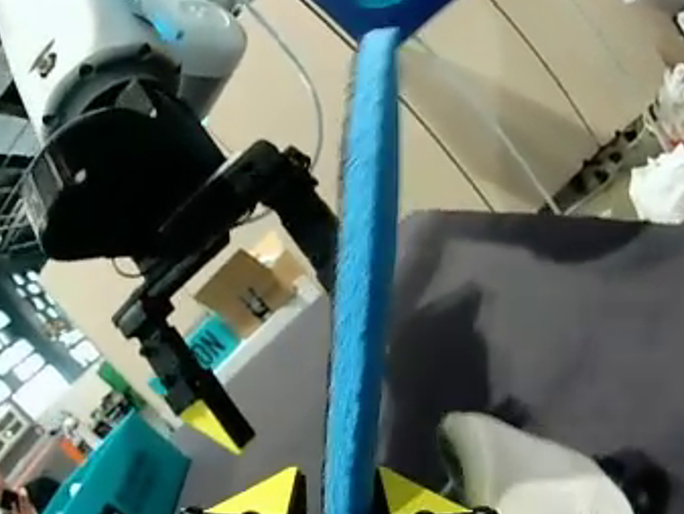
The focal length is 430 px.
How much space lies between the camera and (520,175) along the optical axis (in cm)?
212.1

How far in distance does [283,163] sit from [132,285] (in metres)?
2.397

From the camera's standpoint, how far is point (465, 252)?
0.540 meters

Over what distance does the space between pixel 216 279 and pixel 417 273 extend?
1.013 metres

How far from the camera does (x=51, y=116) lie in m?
0.183

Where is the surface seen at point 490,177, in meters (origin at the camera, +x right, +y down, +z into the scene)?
(0.764, -0.423, 2.116)

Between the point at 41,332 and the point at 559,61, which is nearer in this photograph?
the point at 559,61

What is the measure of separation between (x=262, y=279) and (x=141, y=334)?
130.5 cm

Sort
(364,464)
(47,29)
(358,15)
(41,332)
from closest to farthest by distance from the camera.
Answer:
1. (364,464)
2. (47,29)
3. (358,15)
4. (41,332)

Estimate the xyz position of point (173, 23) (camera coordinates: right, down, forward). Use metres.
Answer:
(-0.127, -0.184, 0.278)

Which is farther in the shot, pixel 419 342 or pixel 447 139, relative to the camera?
pixel 447 139

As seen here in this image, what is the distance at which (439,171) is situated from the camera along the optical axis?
6.859 feet

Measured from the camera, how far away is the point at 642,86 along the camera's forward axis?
2.031m

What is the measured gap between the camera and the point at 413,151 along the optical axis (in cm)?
205.9

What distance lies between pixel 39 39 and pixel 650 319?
15.93 inches

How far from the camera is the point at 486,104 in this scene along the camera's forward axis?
2059 millimetres

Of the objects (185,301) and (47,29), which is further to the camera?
(185,301)

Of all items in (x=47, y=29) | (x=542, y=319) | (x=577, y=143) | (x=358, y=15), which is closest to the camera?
(x=47, y=29)

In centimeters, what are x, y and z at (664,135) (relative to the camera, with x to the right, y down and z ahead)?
(162.4, -67.5, 166.7)

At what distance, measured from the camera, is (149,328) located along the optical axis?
0.210 m

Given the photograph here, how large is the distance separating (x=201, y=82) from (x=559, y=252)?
34.7 cm

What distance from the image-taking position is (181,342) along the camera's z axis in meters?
0.217

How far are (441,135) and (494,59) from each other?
1.763ft
